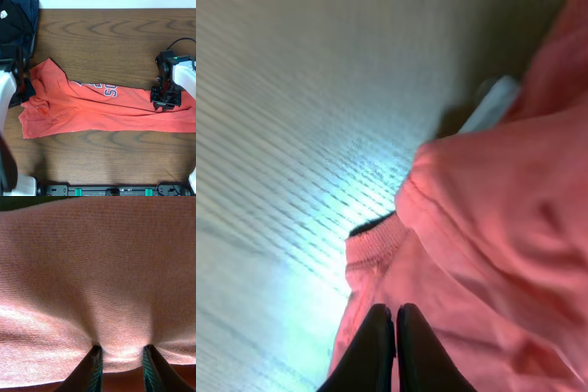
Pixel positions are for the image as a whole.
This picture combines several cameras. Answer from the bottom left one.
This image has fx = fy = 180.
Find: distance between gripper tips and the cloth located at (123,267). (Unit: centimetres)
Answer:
5.4 cm.
